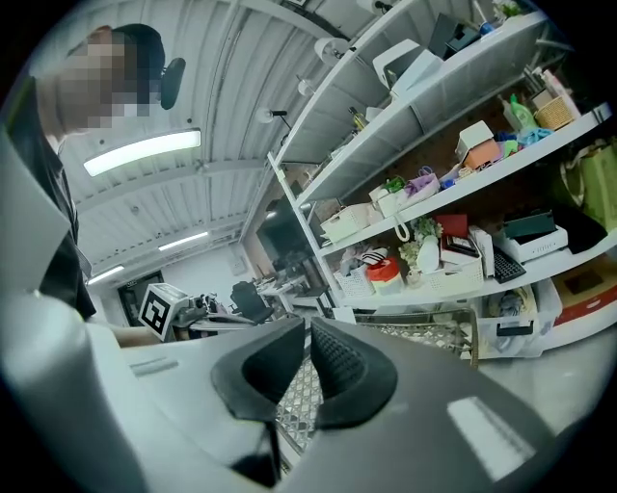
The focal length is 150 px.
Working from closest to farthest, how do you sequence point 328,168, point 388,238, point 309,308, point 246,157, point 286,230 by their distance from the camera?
point 328,168, point 388,238, point 286,230, point 246,157, point 309,308

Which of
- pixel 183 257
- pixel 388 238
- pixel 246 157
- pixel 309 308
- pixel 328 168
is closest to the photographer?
pixel 328 168

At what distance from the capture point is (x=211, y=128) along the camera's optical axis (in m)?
1.258

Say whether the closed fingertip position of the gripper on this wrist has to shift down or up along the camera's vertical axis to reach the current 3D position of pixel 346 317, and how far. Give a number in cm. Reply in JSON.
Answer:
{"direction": "down", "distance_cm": 22.7}

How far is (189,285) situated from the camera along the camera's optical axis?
136.68 inches

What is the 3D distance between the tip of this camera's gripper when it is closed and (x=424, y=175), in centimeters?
77.3

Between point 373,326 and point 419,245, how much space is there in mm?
510

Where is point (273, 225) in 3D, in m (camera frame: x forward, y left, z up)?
(1.726, 0.417, 0.237)

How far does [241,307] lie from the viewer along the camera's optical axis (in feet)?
7.760

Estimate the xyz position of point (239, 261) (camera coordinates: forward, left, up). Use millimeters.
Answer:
(4353, 2161, -512)

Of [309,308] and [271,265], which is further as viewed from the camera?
[271,265]

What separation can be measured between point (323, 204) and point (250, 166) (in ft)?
4.565

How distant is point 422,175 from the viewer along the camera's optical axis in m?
0.565

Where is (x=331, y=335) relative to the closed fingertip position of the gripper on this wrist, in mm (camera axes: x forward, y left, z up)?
(-23, -22, -5)

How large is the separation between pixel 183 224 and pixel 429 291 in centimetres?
408.6

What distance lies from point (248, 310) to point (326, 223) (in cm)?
233.2

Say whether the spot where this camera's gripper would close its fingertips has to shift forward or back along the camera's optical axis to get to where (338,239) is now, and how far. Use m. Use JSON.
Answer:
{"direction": "forward", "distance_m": 0.748}

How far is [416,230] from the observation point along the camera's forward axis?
70.9 cm

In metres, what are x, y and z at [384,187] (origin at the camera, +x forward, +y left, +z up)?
(0.690, -0.405, 0.309)

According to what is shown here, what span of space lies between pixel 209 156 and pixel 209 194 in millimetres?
907

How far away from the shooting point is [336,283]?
1073 mm

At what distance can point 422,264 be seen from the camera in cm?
50.9

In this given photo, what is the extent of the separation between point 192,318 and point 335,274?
92.9cm

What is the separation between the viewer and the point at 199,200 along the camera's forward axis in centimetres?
234.7

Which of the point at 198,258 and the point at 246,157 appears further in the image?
the point at 198,258

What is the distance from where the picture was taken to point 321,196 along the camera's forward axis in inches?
44.41

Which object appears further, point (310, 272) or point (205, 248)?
point (205, 248)
